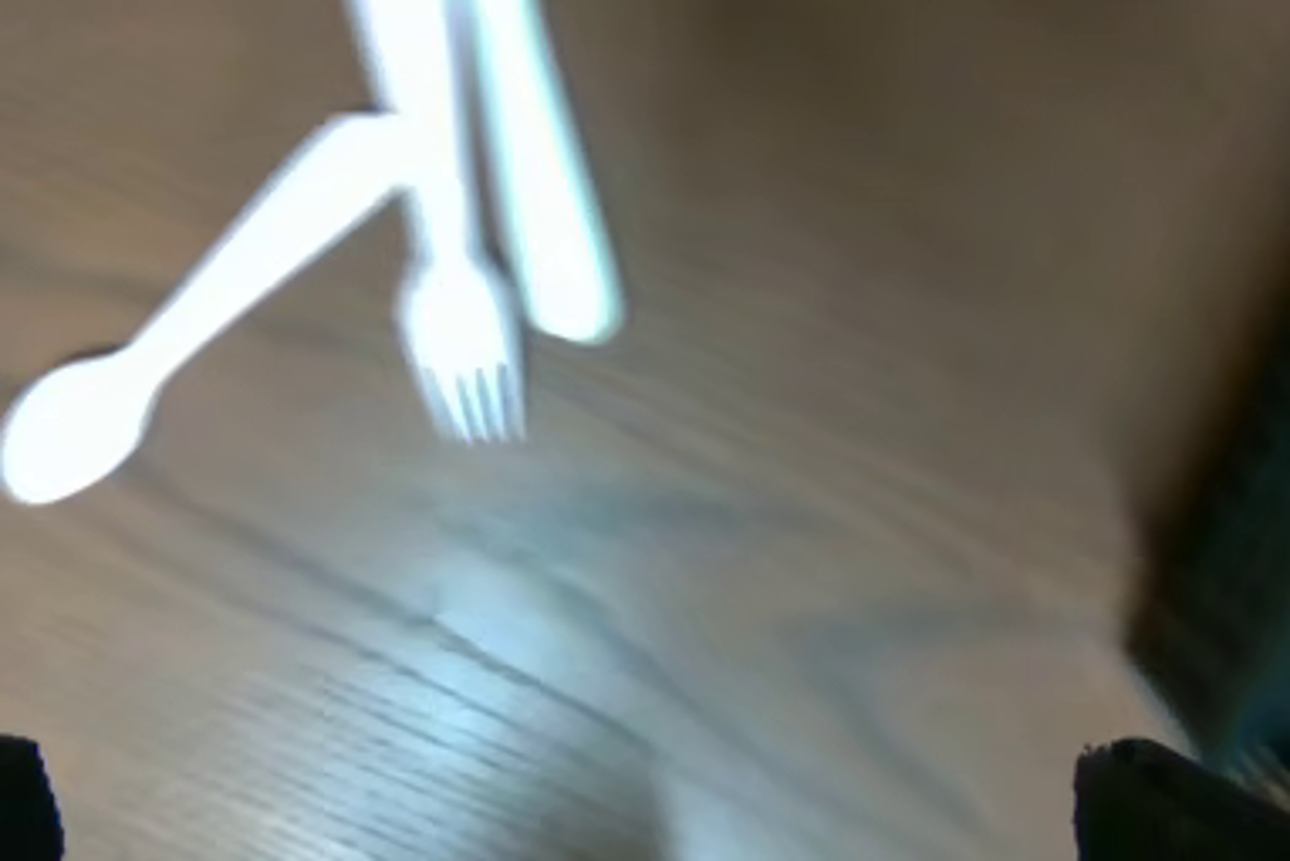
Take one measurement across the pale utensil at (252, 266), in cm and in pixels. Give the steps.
Actual size ≈ 16.6 cm
Edge pixels: (5, 486), (404, 132)
Size in the image = √((404 - 5)² + (486 - 132)²) = 533 px
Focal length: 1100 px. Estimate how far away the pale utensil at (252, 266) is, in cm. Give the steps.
Distance from the camera = focal length · actual size / size in the image = 1100 · 16.6 / 533 = 34.3 cm
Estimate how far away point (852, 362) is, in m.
0.306
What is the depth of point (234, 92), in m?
0.320
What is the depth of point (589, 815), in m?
0.327
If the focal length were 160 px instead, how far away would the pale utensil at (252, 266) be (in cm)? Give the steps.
Distance from the camera = focal length · actual size / size in the image = 160 · 16.6 / 533 = 5.0 cm
